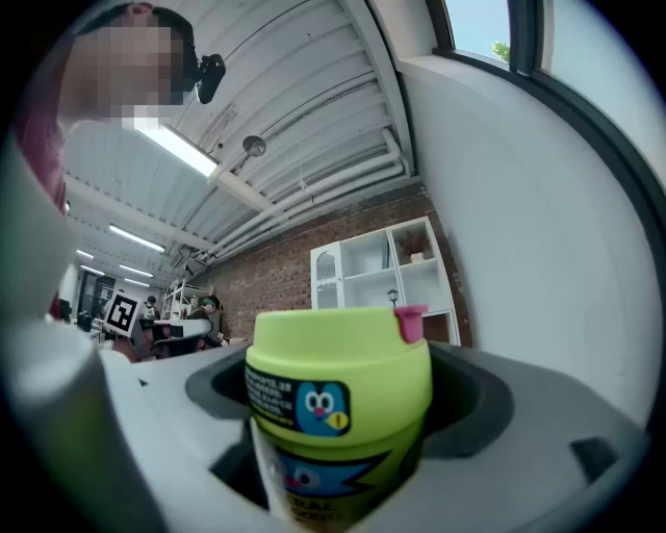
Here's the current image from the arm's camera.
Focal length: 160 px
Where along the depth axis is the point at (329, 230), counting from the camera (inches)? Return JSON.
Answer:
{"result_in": 73}
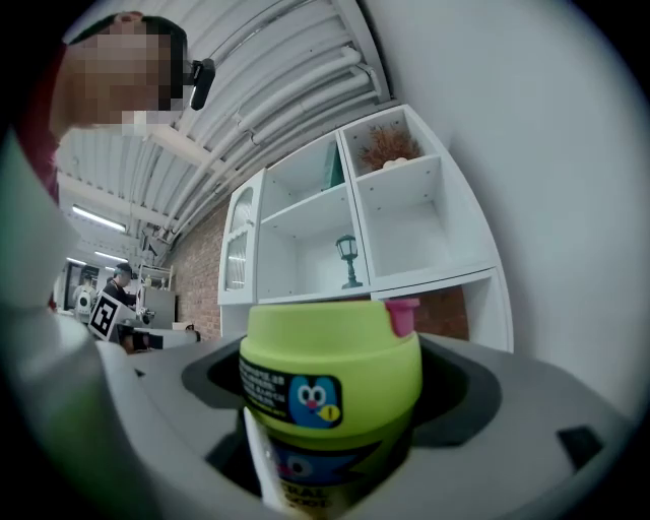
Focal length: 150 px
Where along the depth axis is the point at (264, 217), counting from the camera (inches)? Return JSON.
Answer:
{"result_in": 25}
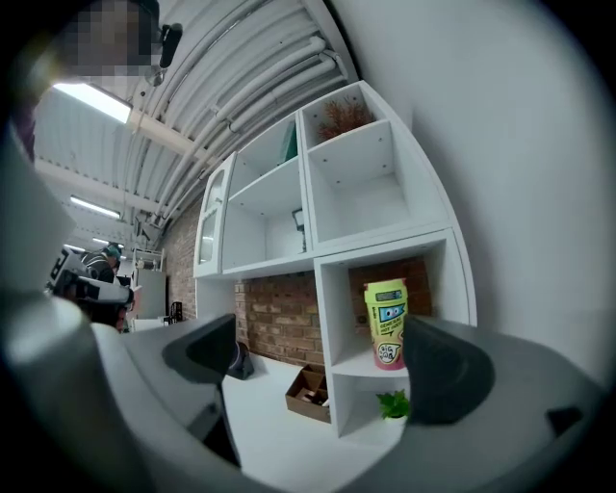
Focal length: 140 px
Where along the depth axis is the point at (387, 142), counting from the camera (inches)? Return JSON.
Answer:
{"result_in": 14}
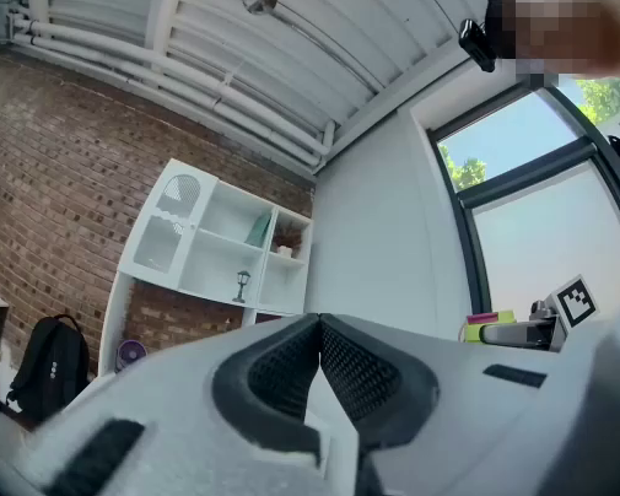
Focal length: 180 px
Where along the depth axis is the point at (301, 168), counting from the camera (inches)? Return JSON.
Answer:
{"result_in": 72}
